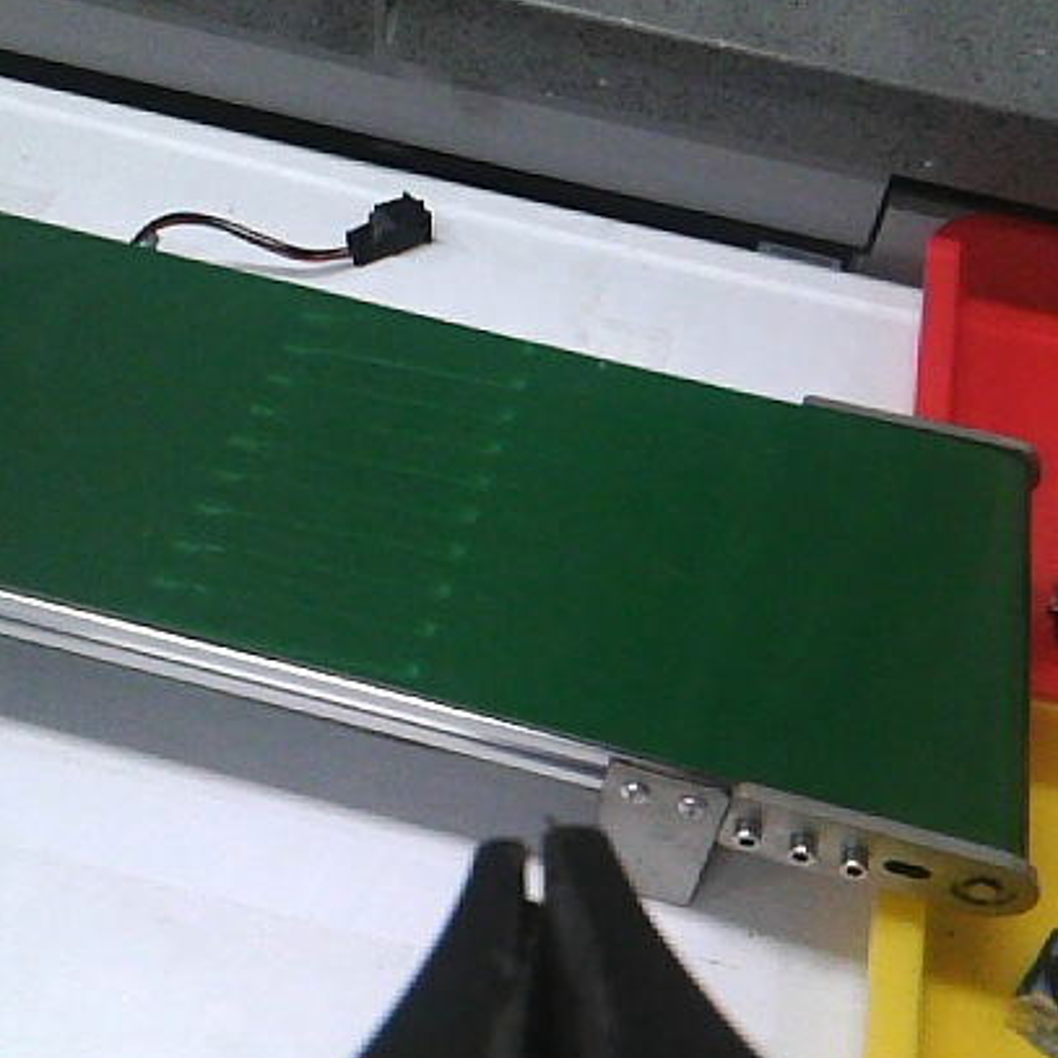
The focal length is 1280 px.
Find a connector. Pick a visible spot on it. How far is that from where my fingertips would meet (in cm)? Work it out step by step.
Where the fingertips would meet: pixel (561, 937), depth ≈ 11.7 cm
Connector: pixel (401, 224), depth ≈ 56.3 cm
Forward = object depth − fingertip depth = 56.3 − 11.7 = 44.6 cm
Right of the fingertips ≈ -5.9 cm
Down from the fingertips ≈ -19.1 cm
Total distance = √(forward² + right² + down²) = √(44.6² + (-5.9)² + (-19.1)²) = 48.9 cm
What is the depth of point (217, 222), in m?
0.54
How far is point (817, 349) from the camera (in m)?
0.55
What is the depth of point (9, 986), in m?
0.36
